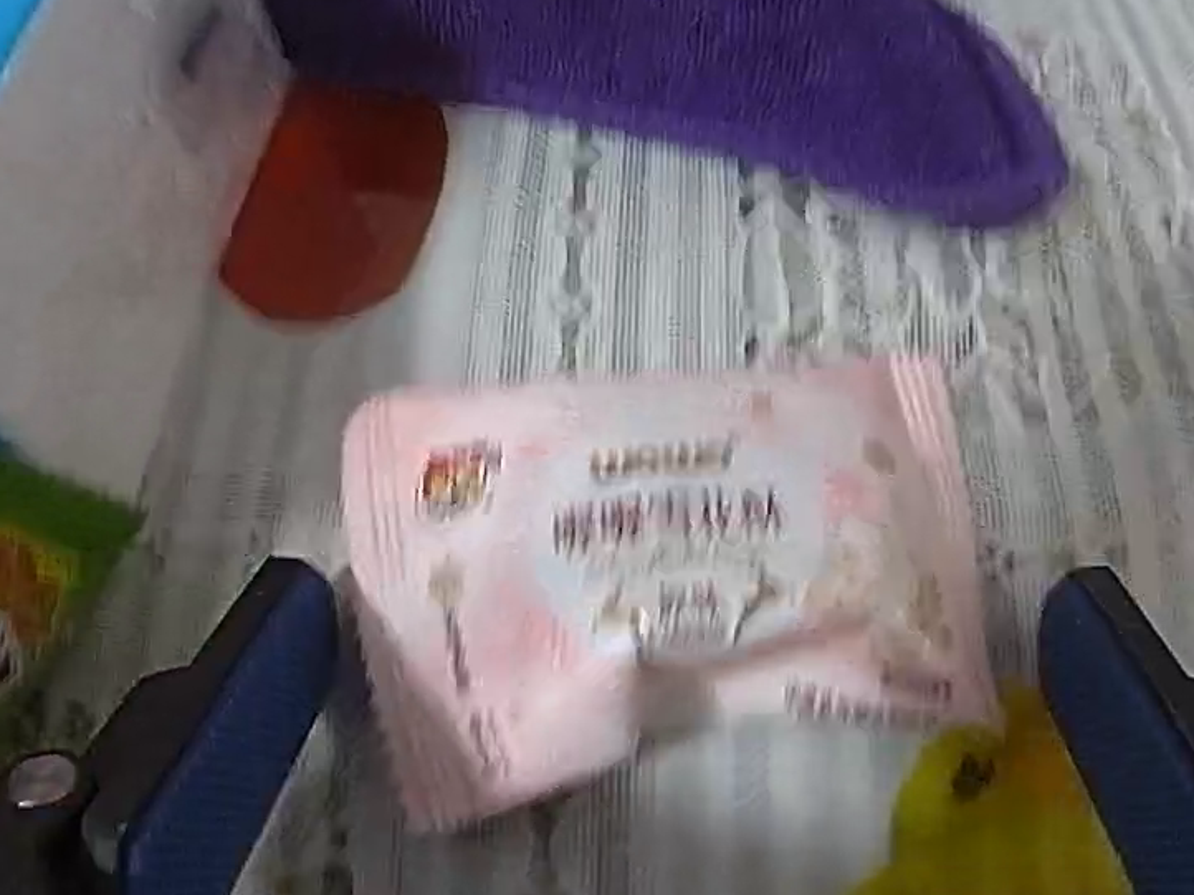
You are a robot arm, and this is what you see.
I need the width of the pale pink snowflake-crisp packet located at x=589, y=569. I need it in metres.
0.042 m
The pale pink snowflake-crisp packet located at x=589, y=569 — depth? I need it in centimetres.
10.3 cm
